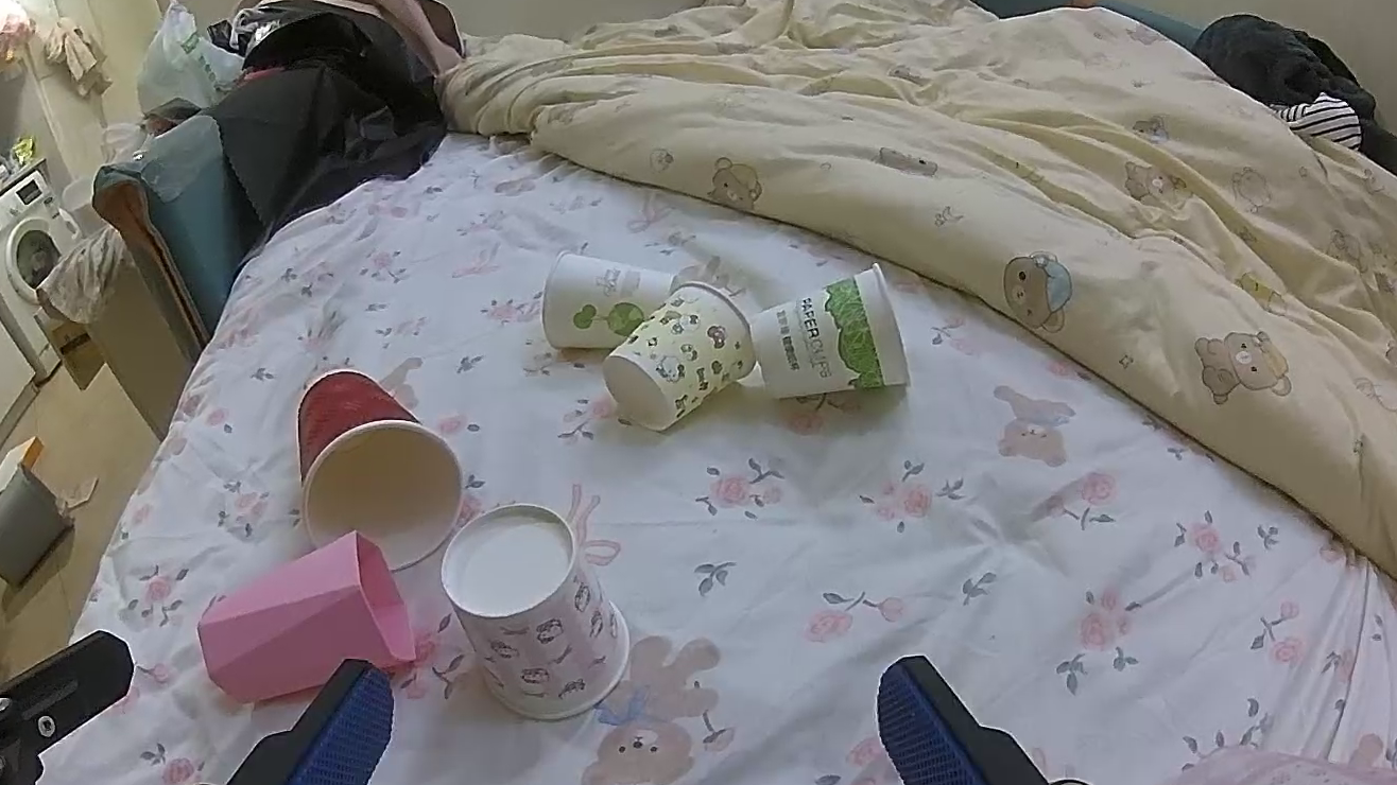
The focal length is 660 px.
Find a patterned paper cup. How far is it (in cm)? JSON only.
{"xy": [692, 347], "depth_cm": 35.4}
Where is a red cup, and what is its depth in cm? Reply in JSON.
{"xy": [339, 400], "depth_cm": 33.3}
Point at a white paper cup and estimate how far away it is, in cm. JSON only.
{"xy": [551, 644], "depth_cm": 23.6}
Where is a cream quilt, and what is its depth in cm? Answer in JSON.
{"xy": [1058, 166], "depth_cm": 45.2}
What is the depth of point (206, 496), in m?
0.39
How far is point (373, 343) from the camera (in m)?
0.50
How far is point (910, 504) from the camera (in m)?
0.31
